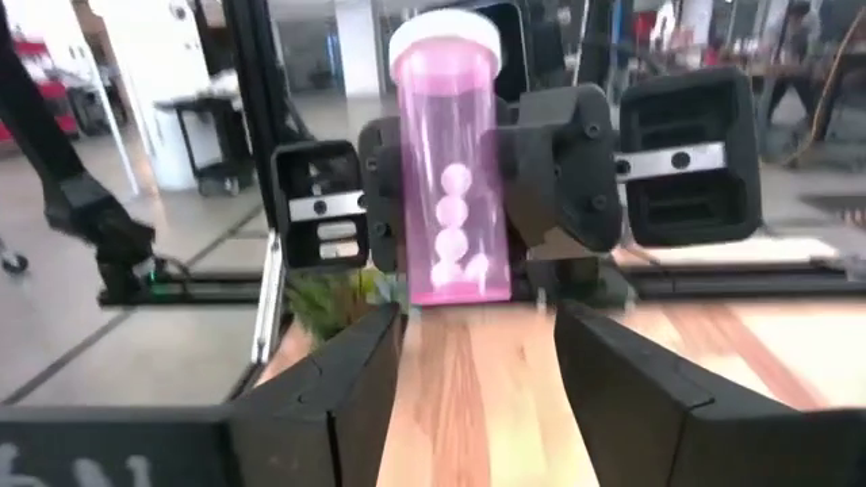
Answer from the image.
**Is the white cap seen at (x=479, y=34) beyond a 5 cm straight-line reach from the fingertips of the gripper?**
Yes.

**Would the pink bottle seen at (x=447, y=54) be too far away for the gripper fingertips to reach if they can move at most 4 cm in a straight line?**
Yes.

